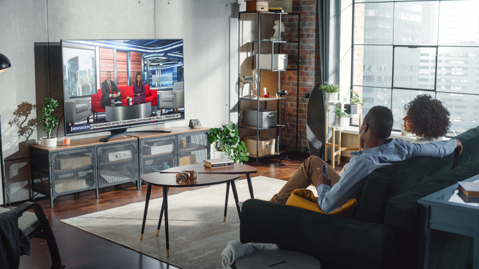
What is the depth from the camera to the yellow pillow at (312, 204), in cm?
286.3
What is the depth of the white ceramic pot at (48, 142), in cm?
519.1
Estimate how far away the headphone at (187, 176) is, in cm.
396.9
